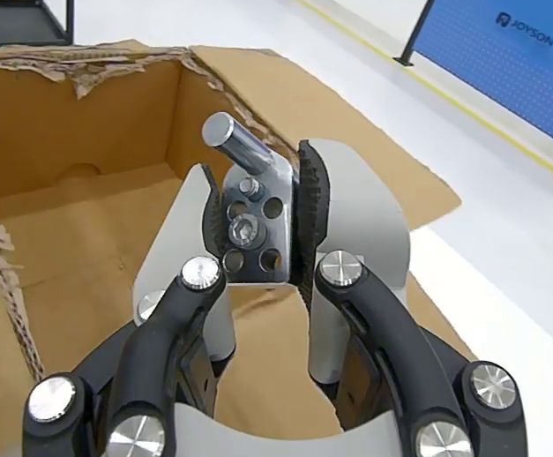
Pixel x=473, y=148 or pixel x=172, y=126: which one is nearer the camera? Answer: Pixel x=172, y=126
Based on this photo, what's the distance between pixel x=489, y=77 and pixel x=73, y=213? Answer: 9.7 feet
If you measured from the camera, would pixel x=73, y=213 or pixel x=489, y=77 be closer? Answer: Pixel x=73, y=213
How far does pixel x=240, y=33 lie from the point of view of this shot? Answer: 8.8 feet
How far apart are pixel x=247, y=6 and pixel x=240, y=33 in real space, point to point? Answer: 1.7 feet
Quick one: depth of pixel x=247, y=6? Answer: 10.0 feet
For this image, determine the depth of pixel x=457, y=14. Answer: 9.0 feet
